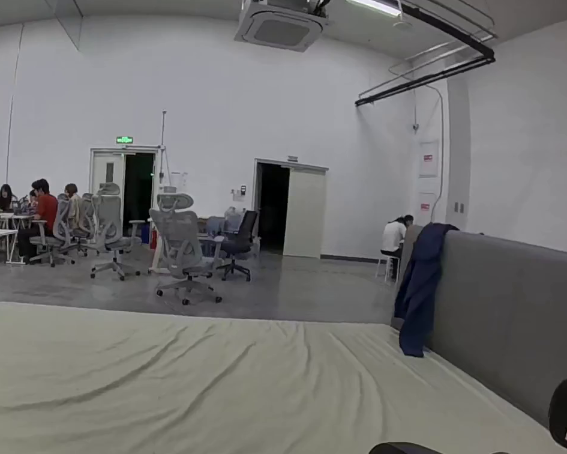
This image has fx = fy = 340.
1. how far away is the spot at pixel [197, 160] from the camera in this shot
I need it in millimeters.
7068
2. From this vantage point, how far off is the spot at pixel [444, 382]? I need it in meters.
1.078
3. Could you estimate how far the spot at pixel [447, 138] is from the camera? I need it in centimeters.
758.1
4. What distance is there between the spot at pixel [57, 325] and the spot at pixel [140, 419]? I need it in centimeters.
68.4
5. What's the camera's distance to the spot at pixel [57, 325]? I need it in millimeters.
1049
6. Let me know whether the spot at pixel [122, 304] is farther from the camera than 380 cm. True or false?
false
